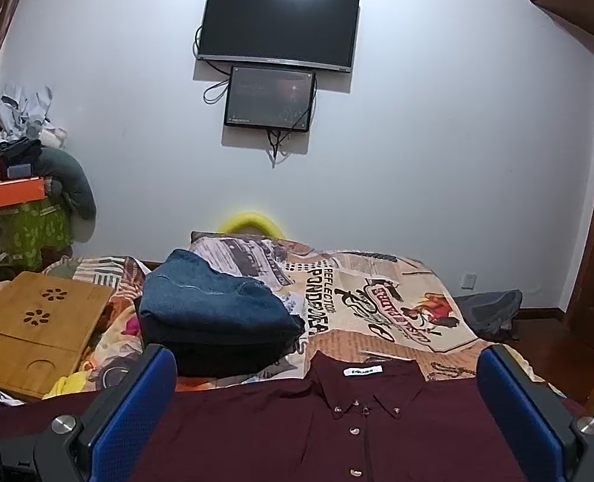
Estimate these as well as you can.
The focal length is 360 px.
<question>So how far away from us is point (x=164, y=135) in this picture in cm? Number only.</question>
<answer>163</answer>
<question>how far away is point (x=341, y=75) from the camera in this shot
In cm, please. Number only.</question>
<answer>159</answer>
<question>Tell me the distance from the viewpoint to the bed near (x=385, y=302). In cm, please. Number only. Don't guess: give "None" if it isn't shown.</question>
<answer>91</answer>
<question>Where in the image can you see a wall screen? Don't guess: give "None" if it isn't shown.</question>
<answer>(x=277, y=24)</answer>
